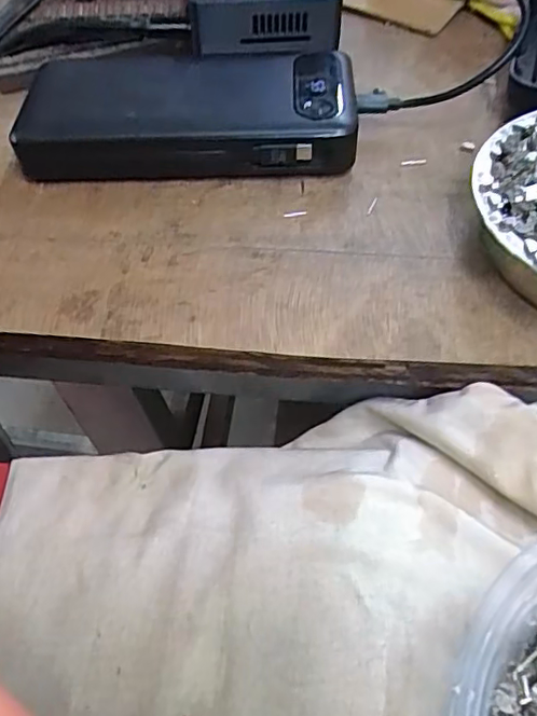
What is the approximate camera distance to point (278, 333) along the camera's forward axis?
24.1 centimetres

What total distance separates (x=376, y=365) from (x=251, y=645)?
0.10 metres

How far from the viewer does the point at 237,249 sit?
268 millimetres

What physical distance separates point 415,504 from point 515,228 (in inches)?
4.12

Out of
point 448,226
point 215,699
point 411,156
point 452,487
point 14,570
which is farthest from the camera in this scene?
point 411,156

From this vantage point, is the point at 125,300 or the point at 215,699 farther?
the point at 125,300

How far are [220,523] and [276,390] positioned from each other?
0.09 meters

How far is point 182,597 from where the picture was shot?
205 millimetres

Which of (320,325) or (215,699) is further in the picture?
(320,325)

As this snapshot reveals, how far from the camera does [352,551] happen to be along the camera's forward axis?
214 millimetres

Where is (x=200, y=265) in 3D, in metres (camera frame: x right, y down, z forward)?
(-0.028, -0.038, 0.265)

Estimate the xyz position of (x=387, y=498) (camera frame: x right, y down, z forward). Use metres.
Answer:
(0.042, 0.049, 0.228)

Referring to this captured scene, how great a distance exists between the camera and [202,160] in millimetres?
289

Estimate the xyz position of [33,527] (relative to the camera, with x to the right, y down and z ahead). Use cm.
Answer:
(-8.2, 5.9, 22.5)

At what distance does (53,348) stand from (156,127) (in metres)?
0.11

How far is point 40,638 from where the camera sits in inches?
7.90

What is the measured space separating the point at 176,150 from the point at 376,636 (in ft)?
0.69

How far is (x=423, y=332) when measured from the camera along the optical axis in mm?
240

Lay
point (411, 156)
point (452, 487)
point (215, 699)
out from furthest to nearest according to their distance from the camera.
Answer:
point (411, 156)
point (452, 487)
point (215, 699)

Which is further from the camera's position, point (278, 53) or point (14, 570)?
point (278, 53)

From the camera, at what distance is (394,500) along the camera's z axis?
8.97 inches

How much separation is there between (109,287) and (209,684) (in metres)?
0.15

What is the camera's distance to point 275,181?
0.964ft
